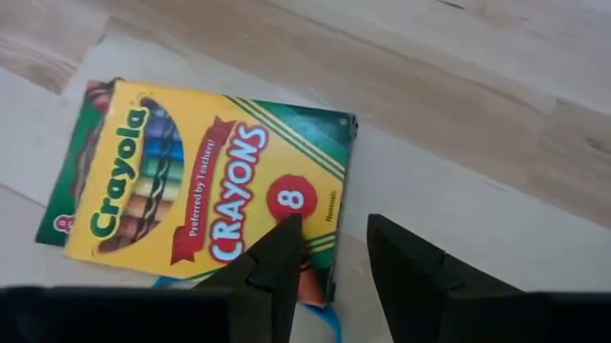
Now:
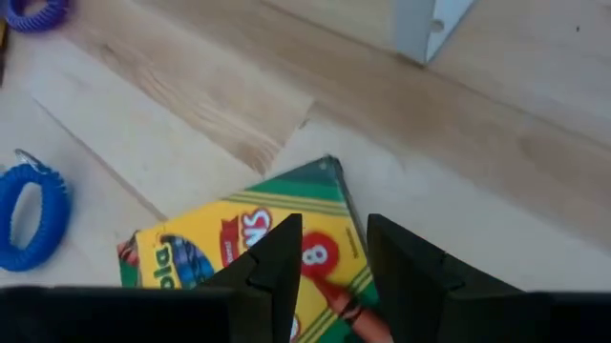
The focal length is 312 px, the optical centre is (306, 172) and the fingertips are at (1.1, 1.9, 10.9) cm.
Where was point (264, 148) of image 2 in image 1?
[60, 67]
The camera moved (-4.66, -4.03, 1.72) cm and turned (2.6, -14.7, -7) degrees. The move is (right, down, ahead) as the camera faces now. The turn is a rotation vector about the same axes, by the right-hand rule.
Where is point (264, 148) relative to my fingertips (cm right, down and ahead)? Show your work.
Same point in image 1: (60, 67)
Lens distortion: small
Without the rotation = (60, 67) rotated by (-2.6, 14.7, 7) degrees = (183, 76)
Shift in x = 183 − 264 = -81 px
Pixels from centre = 183 − 306 = -123 px
Depth = (focal length × move right − pixels from centre × move ahead) / shift = (312 × (-4.66) − (-123) × 1.72) / (-81) = (-1453.92 − (-211.56)) / (-81) = -1242.36 / (-81) = 15.3 cm
Right of the camera = (x − centre x) × depth / focal length = (264 − 306) × 15.3 / 312 = -2.1 cm
Down from the camera = (y − centre y) × depth / focal length = (148 − 172) × 15.3 / 312 = -1.2 cm
From the fingertips = (right, down, depth) − fingertips = (-2.1, -1.2, 15.3) − (1.1, 1.9, 10.9) = (-3.2, -3.1, 4.4) cm
Would the fingertips close on that exact spot? no
